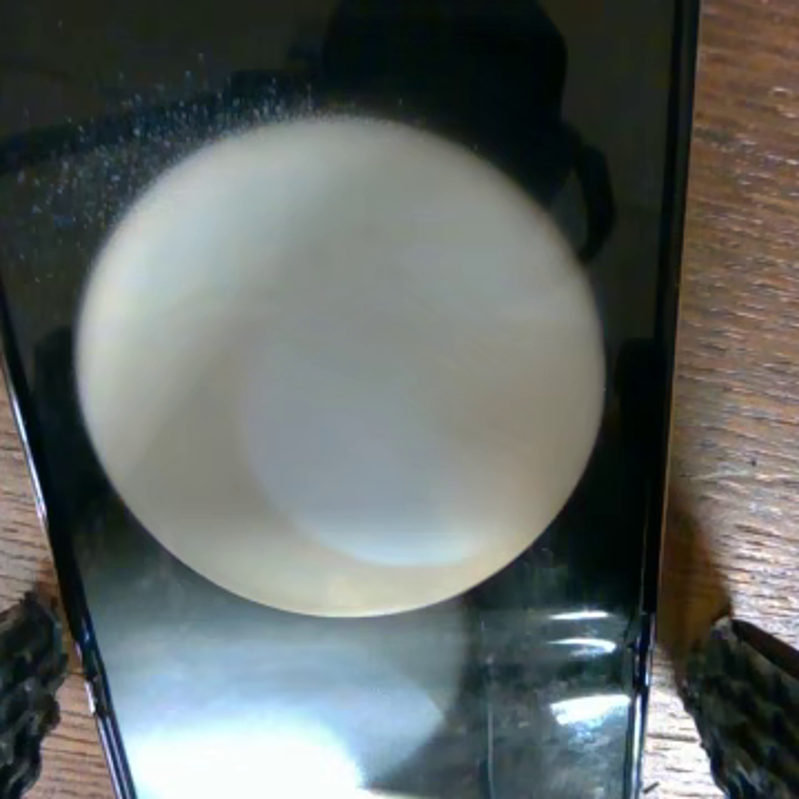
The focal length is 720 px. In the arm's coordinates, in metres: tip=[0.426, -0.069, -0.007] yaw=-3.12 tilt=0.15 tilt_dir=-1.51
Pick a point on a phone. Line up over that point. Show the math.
Phone: pixel (471, 698)
Spot straight below the gripper: (384, 652)
Gap right in the image ≈ 0.012 m
Gap up in the image ≈ -0.007 m
Image right, in the arm's axes = (cos(yaw), sin(yaw)) = (cos(-3.12), sin(-3.12)) = (-1.000, -0.022)
Image up, in the arm's axes = (-sin(yaw), cos(yaw)) = (0.022, -1.000)
Move = gap right · image right + gap up · image up = 0.012 · (-1.000, -0.022) + (-0.007) · (0.022, -1.000) = (-0.012, 0.007) m
Goal = tip + move = (0.426, -0.069) + (-0.012, 0.007) = (0.414, -0.062) m
Distance to move = √((-0.012)² + 0.007²) = 0.014 m
Lined up before moving (within 0.02 m)? 0.014 < 0.02, so yes
